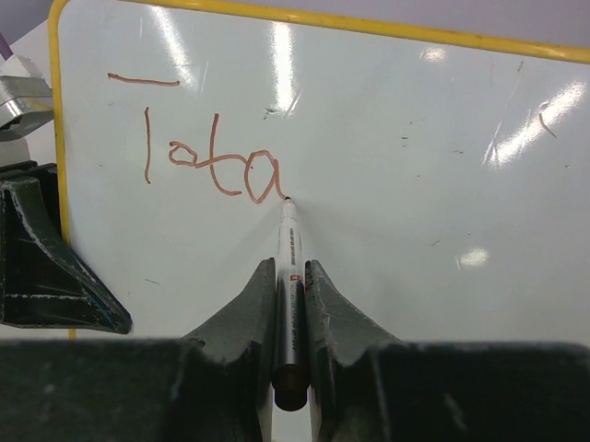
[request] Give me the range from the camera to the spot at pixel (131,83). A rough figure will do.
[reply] 0.23 m.
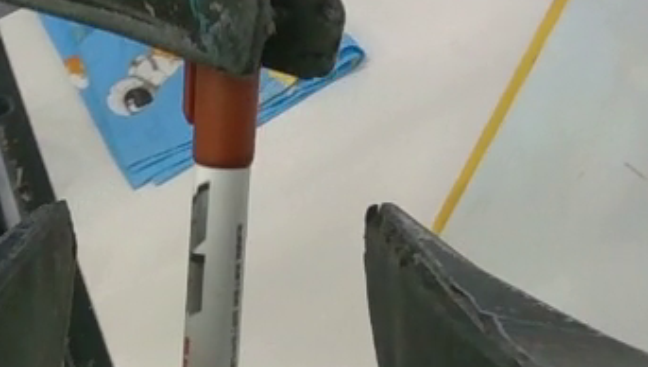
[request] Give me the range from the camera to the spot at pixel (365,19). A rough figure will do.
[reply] 0.60 m.
